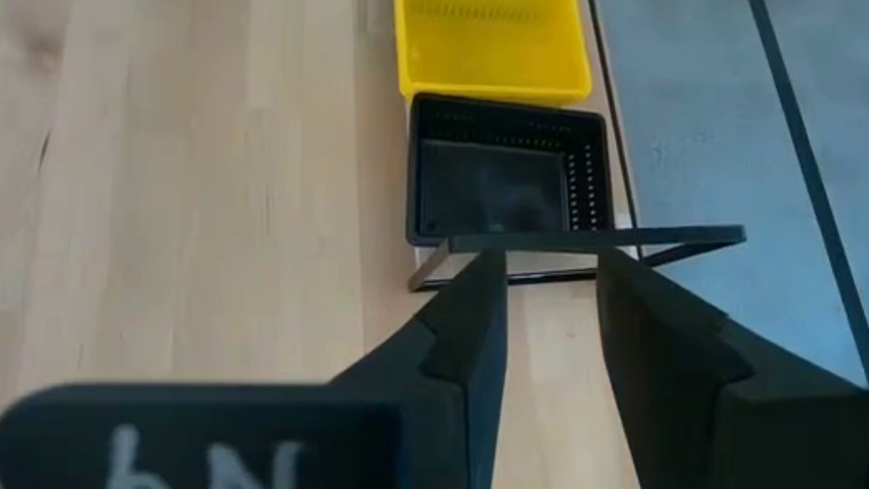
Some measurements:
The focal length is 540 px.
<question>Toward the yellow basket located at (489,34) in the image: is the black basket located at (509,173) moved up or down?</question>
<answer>Up.</answer>
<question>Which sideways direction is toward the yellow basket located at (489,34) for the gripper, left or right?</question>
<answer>Left.</answer>
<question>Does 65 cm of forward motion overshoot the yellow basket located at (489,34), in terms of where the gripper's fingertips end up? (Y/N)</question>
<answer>Y.</answer>
